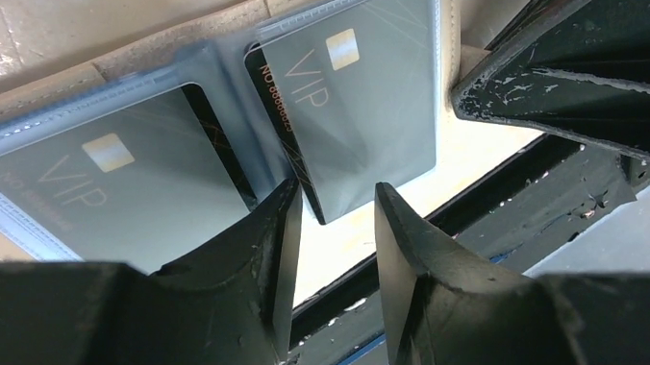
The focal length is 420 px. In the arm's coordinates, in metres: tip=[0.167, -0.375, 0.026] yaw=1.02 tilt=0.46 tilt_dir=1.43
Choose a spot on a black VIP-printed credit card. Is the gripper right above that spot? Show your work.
Black VIP-printed credit card: at (132, 184)
Where the gripper would land: (329, 183)
Gap right in the image ≈ -0.061 m
Gap up in the image ≈ 0.023 m
Image right, in the arm's axes = (cos(yaw), sin(yaw)) = (cos(1.02), sin(1.02)) = (0.523, 0.852)
Image up, in the arm's axes = (-sin(yaw), cos(yaw)) = (-0.852, 0.523)
Move = gap right × image right + gap up × image up = -0.061 × (0.523, 0.852) + 0.023 × (-0.852, 0.523) = (-0.051, -0.040) m
Target = tip + move = (0.167, -0.375) + (-0.051, -0.040) = (0.116, -0.415) m
Length of the move = √((-0.051)² + (-0.040)²) = 0.065 m
Lined up (within 0.02 m)? 0.065 ≥ 0.02, so no
